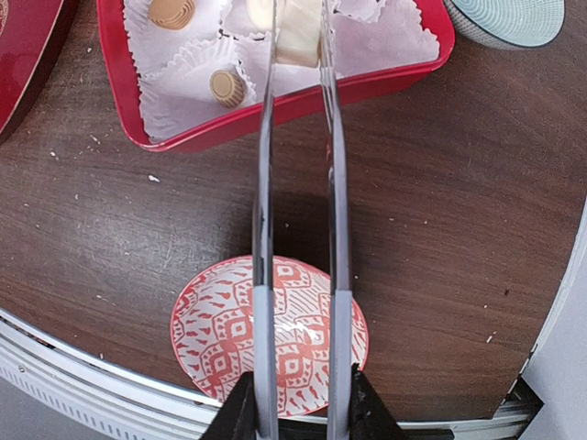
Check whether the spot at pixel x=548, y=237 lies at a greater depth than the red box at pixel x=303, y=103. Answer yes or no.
yes
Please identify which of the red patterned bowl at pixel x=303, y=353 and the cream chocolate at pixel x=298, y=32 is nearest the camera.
the cream chocolate
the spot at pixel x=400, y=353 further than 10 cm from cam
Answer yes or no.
yes
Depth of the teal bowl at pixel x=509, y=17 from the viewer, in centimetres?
15.6 cm
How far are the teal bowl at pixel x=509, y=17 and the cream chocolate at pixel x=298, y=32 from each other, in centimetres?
17.2 cm
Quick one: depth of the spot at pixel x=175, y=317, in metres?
0.165 m
